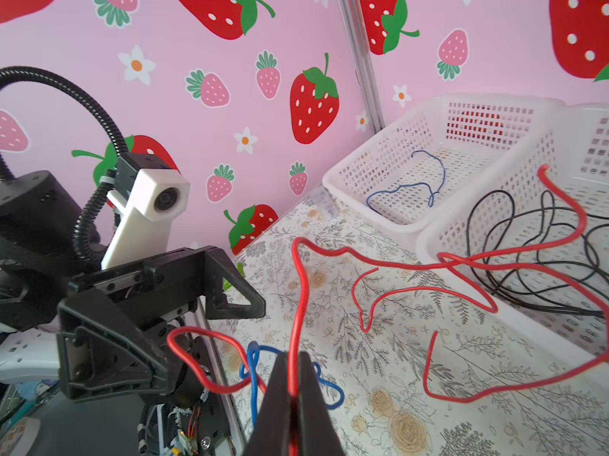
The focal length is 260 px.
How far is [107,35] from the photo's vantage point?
0.447 metres

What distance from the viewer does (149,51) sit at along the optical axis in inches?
19.16

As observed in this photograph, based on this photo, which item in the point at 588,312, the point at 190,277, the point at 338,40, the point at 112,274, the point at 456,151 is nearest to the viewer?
the point at 112,274

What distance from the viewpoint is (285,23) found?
60.1 centimetres

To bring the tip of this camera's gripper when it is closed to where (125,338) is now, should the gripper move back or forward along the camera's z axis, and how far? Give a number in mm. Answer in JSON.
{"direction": "forward", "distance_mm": 48}

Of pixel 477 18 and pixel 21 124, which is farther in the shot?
pixel 477 18

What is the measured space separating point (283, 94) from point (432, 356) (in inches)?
24.41

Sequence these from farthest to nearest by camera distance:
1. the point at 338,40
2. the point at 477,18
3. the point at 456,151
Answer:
1. the point at 338,40
2. the point at 456,151
3. the point at 477,18

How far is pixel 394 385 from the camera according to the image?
34.4cm

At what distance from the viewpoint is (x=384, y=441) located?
310 mm

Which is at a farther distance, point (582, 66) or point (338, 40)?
point (338, 40)

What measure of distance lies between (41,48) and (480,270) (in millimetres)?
788

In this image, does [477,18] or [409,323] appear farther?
[477,18]

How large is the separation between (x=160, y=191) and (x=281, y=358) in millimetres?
146

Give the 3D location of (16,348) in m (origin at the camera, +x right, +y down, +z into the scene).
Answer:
(-0.369, 0.144, 0.313)

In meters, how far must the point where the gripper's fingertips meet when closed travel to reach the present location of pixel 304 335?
0.371

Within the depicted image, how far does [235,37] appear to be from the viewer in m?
0.555

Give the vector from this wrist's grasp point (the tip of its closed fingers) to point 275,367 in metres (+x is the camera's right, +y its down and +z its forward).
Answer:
(-0.004, -0.006, -0.011)

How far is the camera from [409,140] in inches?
24.08

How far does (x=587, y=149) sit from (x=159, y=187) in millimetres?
581

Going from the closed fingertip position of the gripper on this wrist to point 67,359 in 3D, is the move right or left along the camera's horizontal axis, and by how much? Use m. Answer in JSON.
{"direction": "left", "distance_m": 0.139}

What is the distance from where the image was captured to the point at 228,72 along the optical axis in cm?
57.2

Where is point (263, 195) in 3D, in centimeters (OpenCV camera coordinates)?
(-12.0, -9.0, 73.2)

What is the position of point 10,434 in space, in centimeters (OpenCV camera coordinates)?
(-63.4, 41.7, 53.3)

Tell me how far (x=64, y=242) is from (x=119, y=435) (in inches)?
17.17

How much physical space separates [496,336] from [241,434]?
0.376 meters

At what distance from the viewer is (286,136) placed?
0.705 metres
